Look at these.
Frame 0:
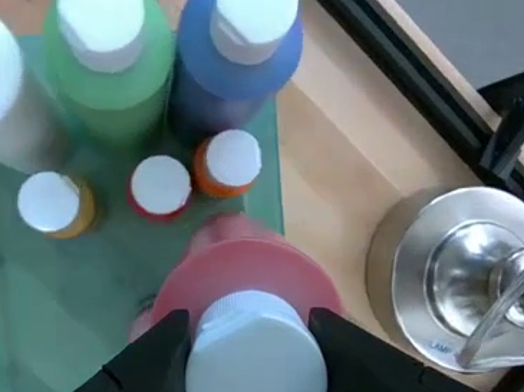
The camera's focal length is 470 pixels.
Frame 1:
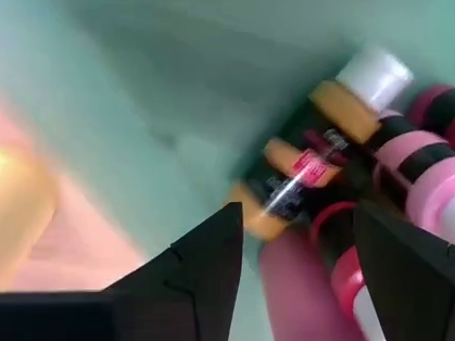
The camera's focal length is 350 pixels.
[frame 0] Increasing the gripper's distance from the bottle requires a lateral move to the right.
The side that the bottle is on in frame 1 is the right.
